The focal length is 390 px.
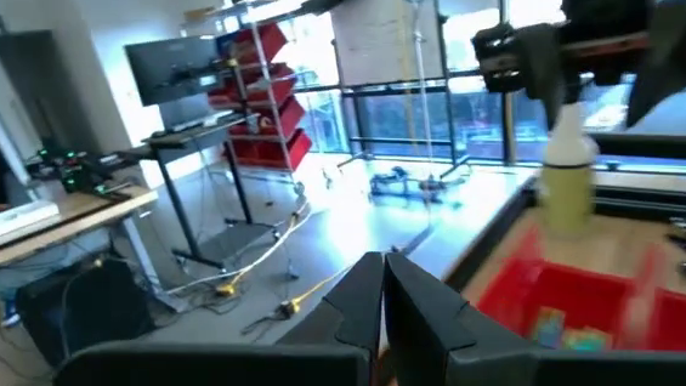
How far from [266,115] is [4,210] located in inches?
83.05

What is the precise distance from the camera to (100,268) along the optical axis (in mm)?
2022

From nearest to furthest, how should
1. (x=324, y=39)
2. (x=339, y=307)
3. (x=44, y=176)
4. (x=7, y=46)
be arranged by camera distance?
(x=339, y=307), (x=44, y=176), (x=7, y=46), (x=324, y=39)

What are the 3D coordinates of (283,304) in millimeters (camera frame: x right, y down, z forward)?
(-341, 640, 2247)

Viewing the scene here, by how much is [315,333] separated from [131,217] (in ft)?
8.77

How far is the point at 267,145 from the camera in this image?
390.4 cm

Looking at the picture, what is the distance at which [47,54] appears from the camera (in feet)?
10.71

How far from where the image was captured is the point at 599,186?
642 millimetres

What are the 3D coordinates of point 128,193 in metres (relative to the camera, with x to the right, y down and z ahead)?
(-1.202, 0.004, 2.200)

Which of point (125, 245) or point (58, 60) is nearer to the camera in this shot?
point (125, 245)

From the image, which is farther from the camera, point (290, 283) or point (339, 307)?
point (290, 283)

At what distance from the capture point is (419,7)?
10.348 feet

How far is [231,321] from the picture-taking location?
2.19m

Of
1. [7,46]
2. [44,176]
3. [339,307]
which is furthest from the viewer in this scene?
[7,46]

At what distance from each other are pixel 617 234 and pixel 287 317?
1843mm

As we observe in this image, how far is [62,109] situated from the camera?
3.34 metres

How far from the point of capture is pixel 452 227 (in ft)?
9.18

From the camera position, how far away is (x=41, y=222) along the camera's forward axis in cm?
198.8

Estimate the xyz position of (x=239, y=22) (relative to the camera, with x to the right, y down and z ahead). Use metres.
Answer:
(-0.973, -1.610, 3.745)

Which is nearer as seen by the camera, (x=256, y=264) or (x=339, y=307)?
(x=339, y=307)

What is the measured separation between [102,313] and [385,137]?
2.90 metres

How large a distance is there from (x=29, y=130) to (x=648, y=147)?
149.91 inches

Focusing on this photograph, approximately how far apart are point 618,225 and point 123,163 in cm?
262.9
